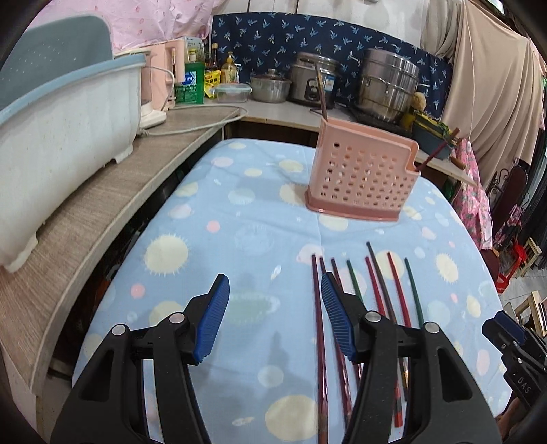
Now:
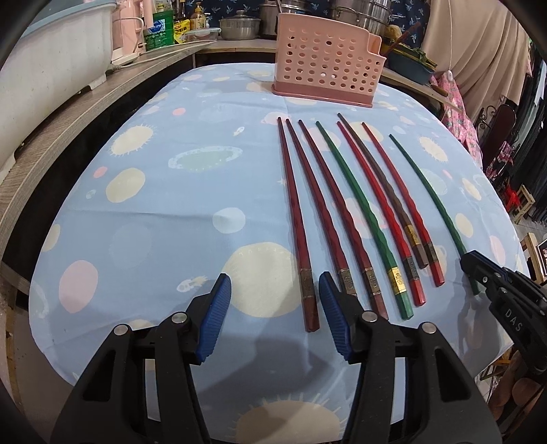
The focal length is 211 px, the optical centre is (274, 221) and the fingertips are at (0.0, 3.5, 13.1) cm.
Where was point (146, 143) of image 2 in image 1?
[182, 267]
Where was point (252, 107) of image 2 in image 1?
[287, 234]
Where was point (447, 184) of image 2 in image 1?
[451, 312]
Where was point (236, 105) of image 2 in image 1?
[271, 227]
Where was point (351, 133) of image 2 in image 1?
[376, 273]
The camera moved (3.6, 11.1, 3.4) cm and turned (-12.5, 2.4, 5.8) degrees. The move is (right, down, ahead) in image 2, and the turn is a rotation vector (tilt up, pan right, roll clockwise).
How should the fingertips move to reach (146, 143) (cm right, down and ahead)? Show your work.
In image 1: (182, 267)
Lens distortion: too large to triangulate
Depth ≈ 20.8 cm
Right of the camera ≈ -15.5 cm
Down from the camera ≈ -9.4 cm
From the fingertips = (right, down, depth) − fingertips = (-15.5, -9.4, 20.8) − (0.0, 3.5, 13.1) = (-15.5, -12.9, 7.7) cm
Between the fingers? no
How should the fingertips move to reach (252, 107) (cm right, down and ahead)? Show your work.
In image 1: (287, 234)
Lens distortion: too large to triangulate
Depth ≈ 26.5 cm
Right of the camera ≈ -3.1 cm
Down from the camera ≈ -16.0 cm
From the fingertips = (right, down, depth) − fingertips = (-3.1, -16.0, 26.5) − (0.0, 3.5, 13.1) = (-3.1, -19.5, 13.4) cm
Between the fingers? no
